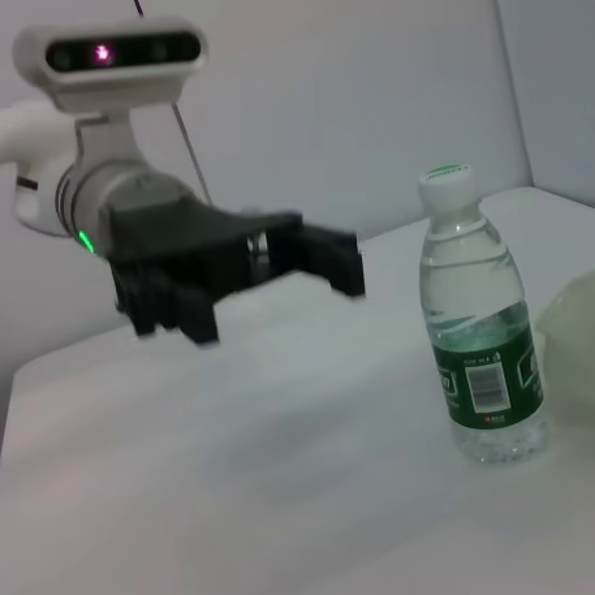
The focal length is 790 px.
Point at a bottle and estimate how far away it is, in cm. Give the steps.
Pixel: (475, 311)
Edge pixels: (445, 167), (507, 462)
Size in pixels = √((507 − 445)² + (462 − 167)²) = 301 px
Actual size ≈ 18.0 cm
Distance from the camera = focal length × actual size ÷ size in pixels = 790 × 18.0 ÷ 301 = 47.2 cm
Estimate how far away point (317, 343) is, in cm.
68.9
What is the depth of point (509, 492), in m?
0.454
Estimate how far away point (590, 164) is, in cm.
81.7
